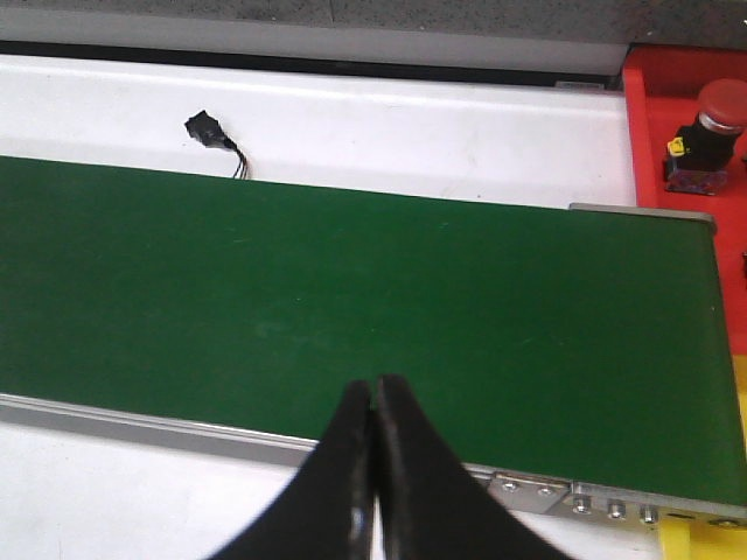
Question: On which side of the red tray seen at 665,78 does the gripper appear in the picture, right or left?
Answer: left

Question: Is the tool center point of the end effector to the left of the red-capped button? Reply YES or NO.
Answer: YES

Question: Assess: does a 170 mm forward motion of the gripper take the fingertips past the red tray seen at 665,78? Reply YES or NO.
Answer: NO

